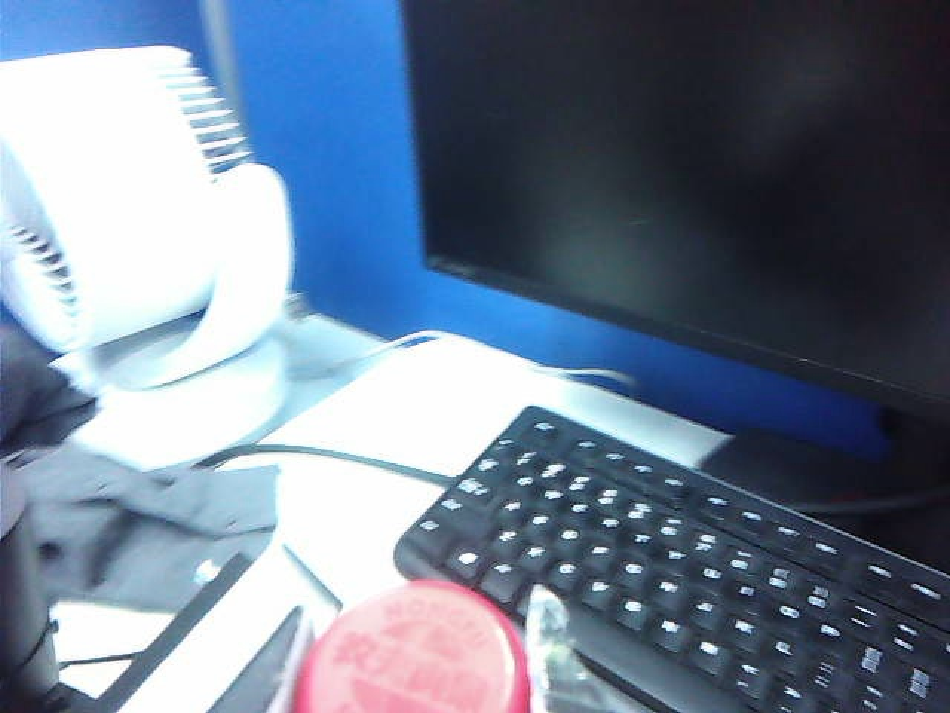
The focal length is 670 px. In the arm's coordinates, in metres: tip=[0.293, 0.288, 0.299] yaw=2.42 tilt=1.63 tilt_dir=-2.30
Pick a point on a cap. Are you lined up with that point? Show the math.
Cap: pixel (413, 654)
Where the gripper would land if it went straight down: (420, 617)
Gap right in the picture ≈ 0.000 m
Gap up in the picture ≈ -0.008 m
Picture right, in the arm's axes = (cos(yaw), sin(yaw)) = (cos(2.42), sin(2.42)) = (-0.751, 0.661)
Picture up, in the arm's axes = (-sin(yaw), cos(yaw)) = (-0.661, -0.751)
Move = gap right × picture right + gap up × picture up = 0.000 × (-0.751, 0.661) + (-0.008) × (-0.661, -0.751) = (0.005, 0.006) m
Goal = tip + move = (0.293, 0.288) + (0.005, 0.006) = (0.298, 0.294) m
Distance to move = √(0.005² + 0.006²) = 0.008 m
Lined up (within 0.02 m)? 0.008 < 0.02, so yes
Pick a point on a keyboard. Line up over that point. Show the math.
Keyboard: pixel (698, 557)
Where the gripper would land if it went straight down: (420, 617)
Gap right in the picture ≈ 0.115 m
Gap up in the picture ≈ 0.199 m
Picture right, in the arm's axes = (cos(yaw), sin(yaw)) = (cos(2.42), sin(2.42)) = (-0.751, 0.661)
Picture up, in the arm's axes = (-sin(yaw), cos(yaw)) = (-0.661, -0.751)
Move = gap right × picture right + gap up × picture up = 0.115 × (-0.751, 0.661) + 0.199 × (-0.661, -0.751) = (-0.218, -0.073) m
Goal = tip + move = (0.293, 0.288) + (-0.218, -0.073) = (0.075, 0.215) m
Distance to move = √((-0.218)² + (-0.073)²) = 0.230 m
Lined up before moving (within 0.02 m)? 0.230 ≥ 0.02, so no
